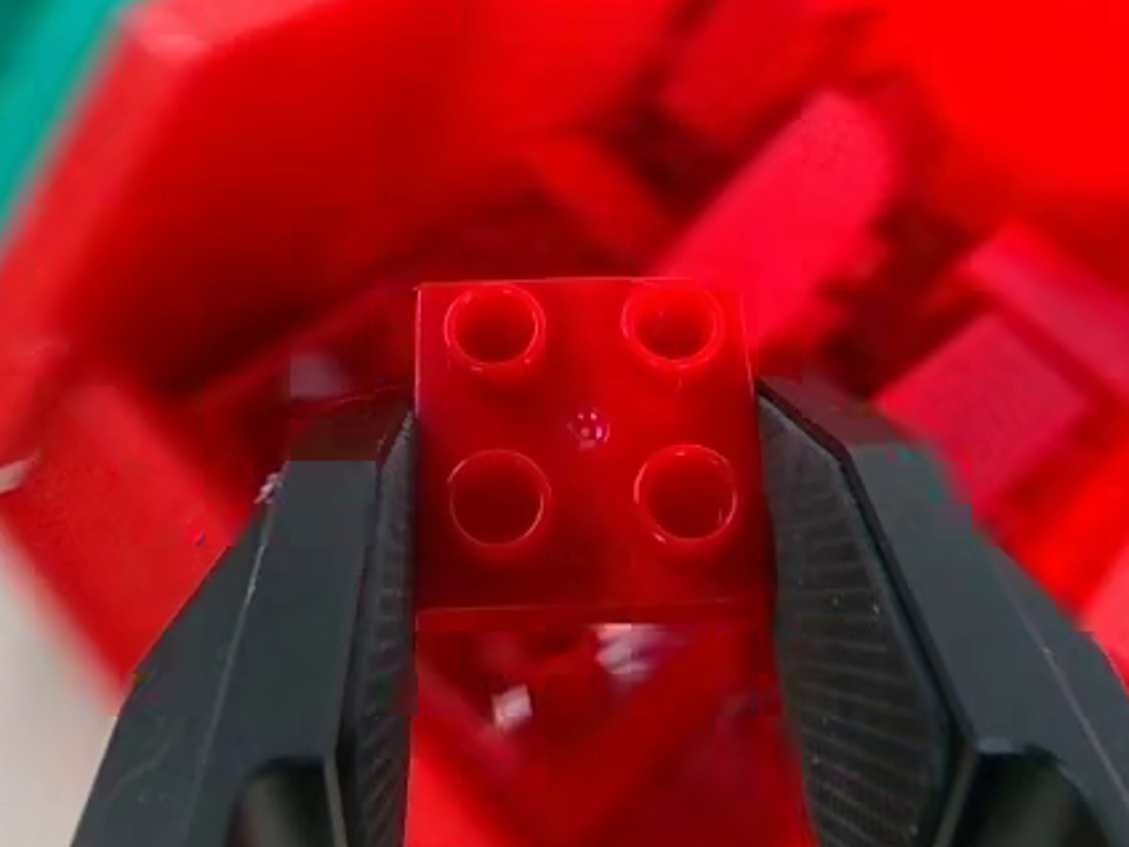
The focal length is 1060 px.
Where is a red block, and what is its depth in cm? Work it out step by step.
Pixel: (584, 451)
Endpoints: (587, 277), (593, 616)
Size in pixels = √((593 - 587)² + (616 - 277)²) = 339 px
Actual size ≈ 3.0 cm
Depth = focal length · actual size / size in pixels = 1060 · 3.0 / 339 = 9.4 cm
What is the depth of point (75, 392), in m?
0.122
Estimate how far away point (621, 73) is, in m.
0.173
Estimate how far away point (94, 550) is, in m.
0.121
